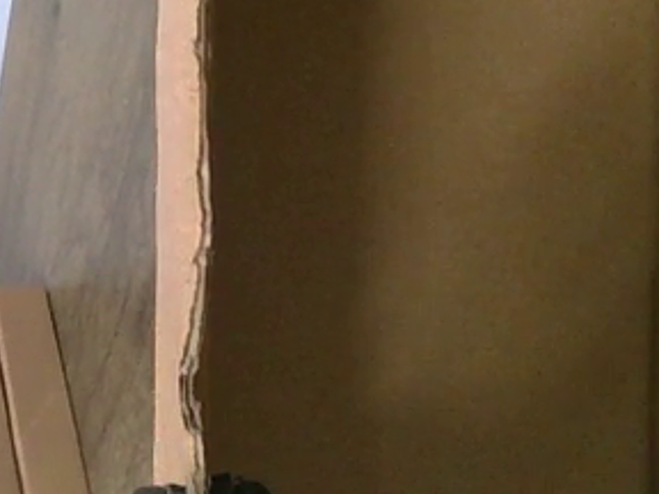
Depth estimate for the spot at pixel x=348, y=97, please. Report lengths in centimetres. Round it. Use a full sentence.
The camera is separated from the spot at pixel x=348, y=97 by 14 centimeters.
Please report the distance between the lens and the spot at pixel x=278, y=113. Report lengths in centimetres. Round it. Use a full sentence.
The picture puts the spot at pixel x=278, y=113 at a depth of 13 centimeters.
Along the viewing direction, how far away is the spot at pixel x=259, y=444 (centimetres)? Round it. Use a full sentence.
From the viewpoint of this photo, the spot at pixel x=259, y=444 is 14 centimeters away.
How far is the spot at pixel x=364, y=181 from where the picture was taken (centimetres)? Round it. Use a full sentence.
Measured from the camera, the spot at pixel x=364, y=181 is 14 centimeters away.
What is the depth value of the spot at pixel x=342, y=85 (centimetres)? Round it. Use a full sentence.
Relative to the camera, the spot at pixel x=342, y=85 sits at a depth of 14 centimeters.
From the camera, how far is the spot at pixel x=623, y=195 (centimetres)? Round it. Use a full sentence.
The spot at pixel x=623, y=195 is at a depth of 16 centimeters.
